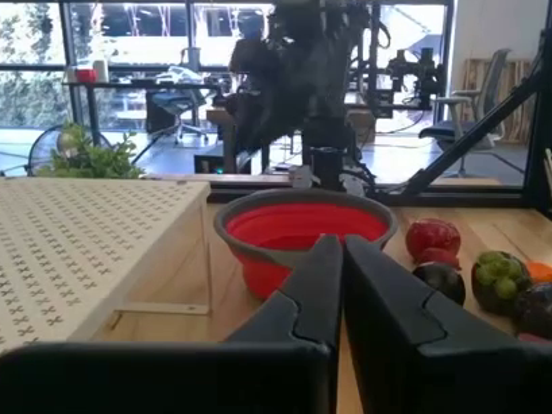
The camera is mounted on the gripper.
If the wrist camera were aimed at the dark round fruit at (433, 273), which way should it pan to aim at the dark purple fruit at (551, 317), left or right?

Right.

If the dark purple fruit at (551, 317) should be pushed toward the dark round fruit at (433, 273), do the fingers go on its right or left side in the camera image?

Right.

